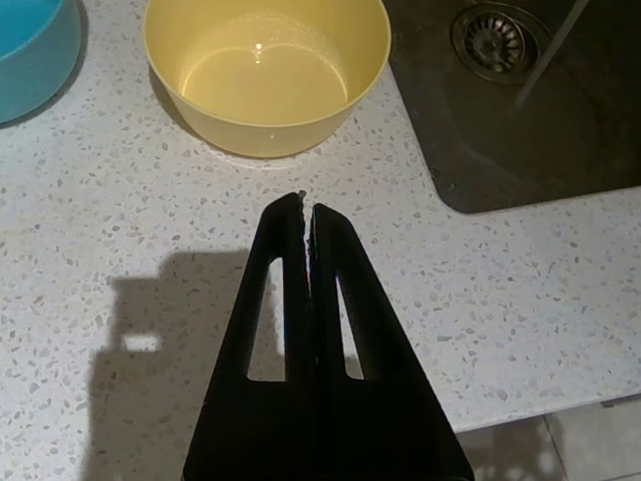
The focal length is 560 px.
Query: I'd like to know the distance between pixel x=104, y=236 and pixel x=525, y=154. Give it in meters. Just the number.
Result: 0.240
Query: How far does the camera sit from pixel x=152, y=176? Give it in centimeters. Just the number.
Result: 29.0
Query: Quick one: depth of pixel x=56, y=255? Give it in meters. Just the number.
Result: 0.265
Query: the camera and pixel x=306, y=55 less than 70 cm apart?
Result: Yep
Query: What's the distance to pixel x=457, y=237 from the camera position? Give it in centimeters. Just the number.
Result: 30.3
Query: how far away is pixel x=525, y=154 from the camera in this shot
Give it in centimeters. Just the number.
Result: 33.7
